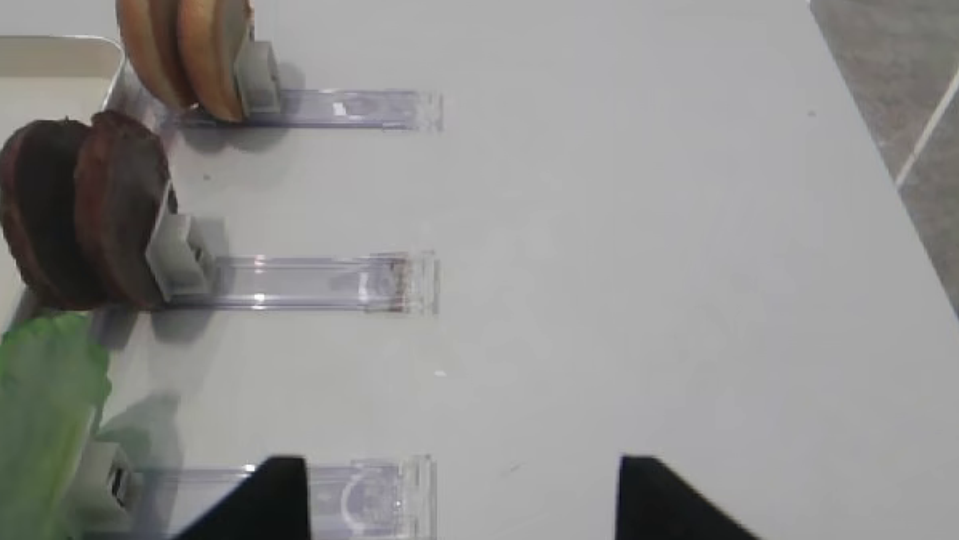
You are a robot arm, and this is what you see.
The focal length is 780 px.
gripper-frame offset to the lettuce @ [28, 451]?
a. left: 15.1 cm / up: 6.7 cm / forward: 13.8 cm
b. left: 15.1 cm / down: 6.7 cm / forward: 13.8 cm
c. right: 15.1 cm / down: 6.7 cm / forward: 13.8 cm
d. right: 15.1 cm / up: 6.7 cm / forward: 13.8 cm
b.
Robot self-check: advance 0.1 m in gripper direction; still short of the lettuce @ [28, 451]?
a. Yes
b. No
a.
